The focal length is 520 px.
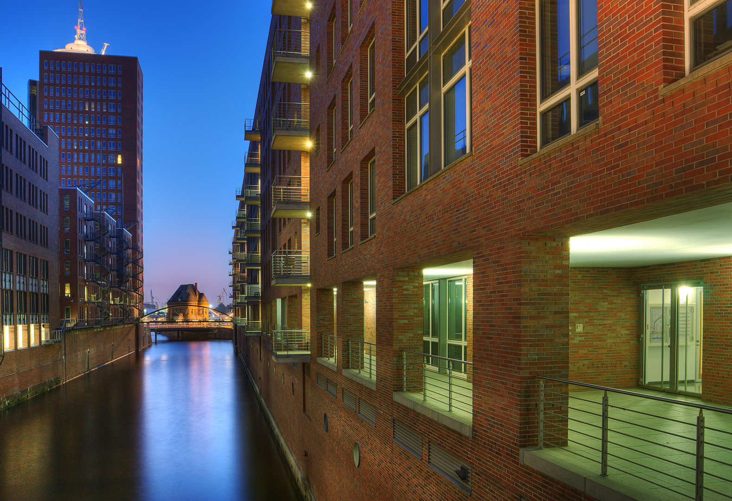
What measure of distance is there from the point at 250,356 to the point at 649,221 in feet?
148

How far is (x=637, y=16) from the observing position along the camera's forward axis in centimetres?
420

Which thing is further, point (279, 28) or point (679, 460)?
point (279, 28)

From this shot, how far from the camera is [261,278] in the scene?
39875 mm

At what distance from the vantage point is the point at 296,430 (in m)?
19.1

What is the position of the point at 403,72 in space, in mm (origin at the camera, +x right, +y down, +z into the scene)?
(723, -3454, 10117)

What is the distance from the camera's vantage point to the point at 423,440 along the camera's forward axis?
26.4 ft

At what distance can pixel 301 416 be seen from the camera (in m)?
17.9

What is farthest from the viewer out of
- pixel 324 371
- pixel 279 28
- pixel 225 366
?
pixel 225 366

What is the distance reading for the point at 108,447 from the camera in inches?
920

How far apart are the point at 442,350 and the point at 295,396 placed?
7766 mm

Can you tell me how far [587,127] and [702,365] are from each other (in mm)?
6941

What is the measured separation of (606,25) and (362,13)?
28.6 ft

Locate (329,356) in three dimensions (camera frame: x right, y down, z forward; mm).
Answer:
(-1098, 3170, 15555)

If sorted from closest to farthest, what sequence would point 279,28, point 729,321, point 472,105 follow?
point 472,105
point 729,321
point 279,28

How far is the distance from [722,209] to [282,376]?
2038 cm

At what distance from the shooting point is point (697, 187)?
3.62 meters

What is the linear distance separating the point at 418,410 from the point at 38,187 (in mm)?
40281

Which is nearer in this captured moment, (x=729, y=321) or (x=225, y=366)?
(x=729, y=321)

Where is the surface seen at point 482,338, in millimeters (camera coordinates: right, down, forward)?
(1428, 1081, 6422)

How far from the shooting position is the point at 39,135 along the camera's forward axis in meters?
40.5

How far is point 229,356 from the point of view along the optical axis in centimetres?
7056

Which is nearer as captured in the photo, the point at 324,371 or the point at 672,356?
the point at 672,356
